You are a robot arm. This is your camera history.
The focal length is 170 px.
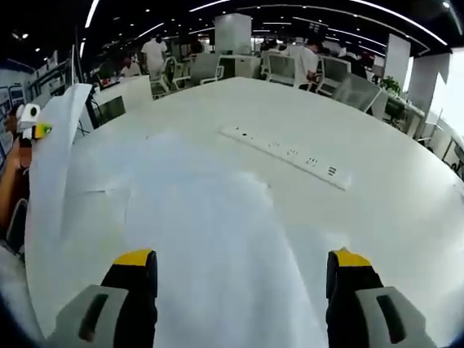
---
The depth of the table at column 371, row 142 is 36cm.
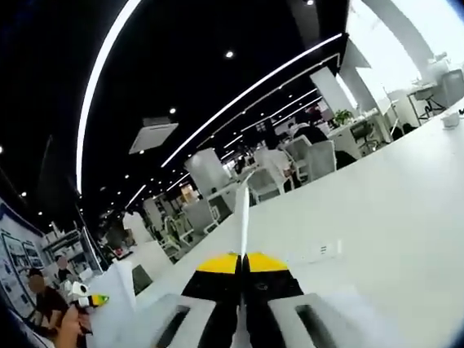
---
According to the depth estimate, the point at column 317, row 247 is 34cm from the camera.
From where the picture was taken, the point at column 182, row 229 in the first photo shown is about 20cm away.
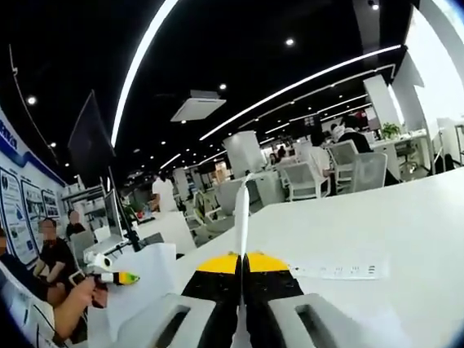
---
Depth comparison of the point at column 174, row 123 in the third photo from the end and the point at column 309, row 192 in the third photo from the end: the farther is the point at column 174, row 123 in the third photo from the end.
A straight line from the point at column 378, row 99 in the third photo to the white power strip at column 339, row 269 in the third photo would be 562cm long.
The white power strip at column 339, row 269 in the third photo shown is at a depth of 30cm.
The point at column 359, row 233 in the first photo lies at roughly 18cm from the camera.
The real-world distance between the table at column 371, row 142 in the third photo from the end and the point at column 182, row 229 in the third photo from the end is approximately 51cm.
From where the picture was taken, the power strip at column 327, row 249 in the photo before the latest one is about 31cm away.
